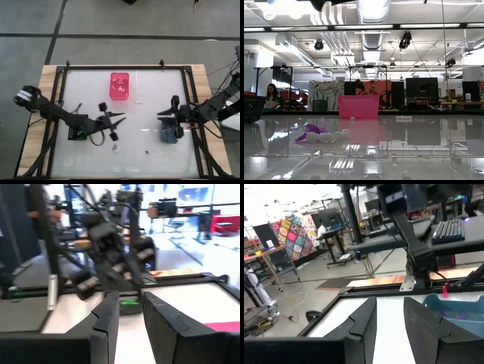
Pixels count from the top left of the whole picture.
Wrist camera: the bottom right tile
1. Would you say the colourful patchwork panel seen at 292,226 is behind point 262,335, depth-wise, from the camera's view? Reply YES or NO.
YES.
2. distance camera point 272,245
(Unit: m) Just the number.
4.295
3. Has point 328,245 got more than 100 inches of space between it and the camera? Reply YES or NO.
YES.
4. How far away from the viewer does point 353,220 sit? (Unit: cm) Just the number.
102.5
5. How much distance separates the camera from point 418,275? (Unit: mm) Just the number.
543
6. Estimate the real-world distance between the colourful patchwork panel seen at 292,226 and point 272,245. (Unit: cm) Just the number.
159.0
